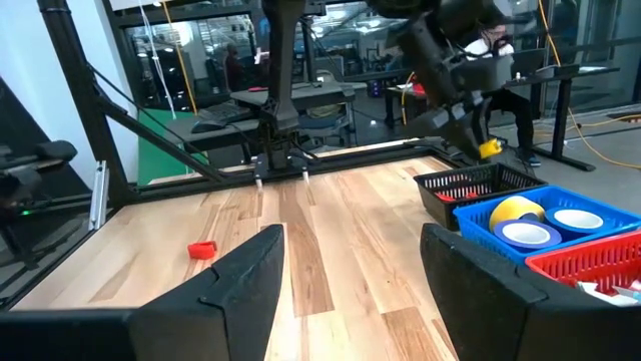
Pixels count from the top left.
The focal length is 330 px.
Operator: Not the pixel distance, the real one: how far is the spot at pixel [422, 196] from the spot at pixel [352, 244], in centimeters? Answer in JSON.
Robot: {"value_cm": 14.3}
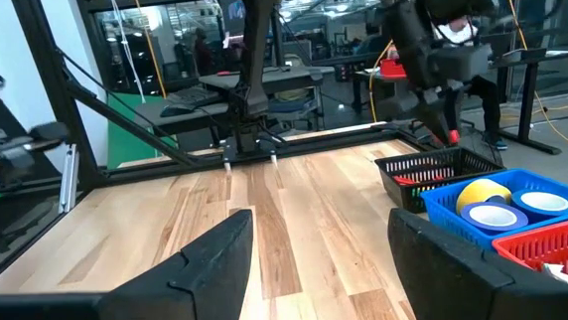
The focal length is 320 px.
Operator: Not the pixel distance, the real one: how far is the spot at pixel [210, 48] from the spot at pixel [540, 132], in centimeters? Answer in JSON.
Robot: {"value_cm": 335.0}
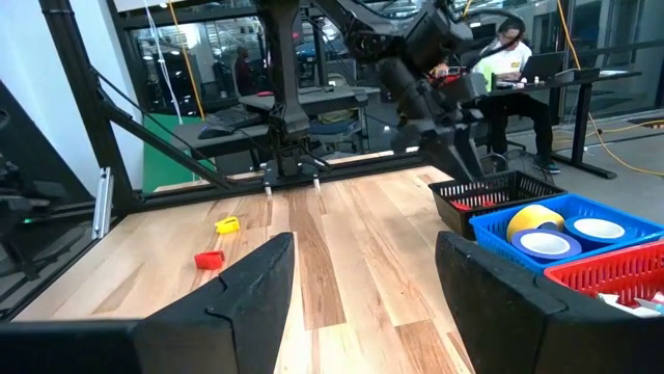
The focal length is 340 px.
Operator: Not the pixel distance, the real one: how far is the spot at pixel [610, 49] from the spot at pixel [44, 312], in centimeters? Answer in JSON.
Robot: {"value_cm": 478.7}
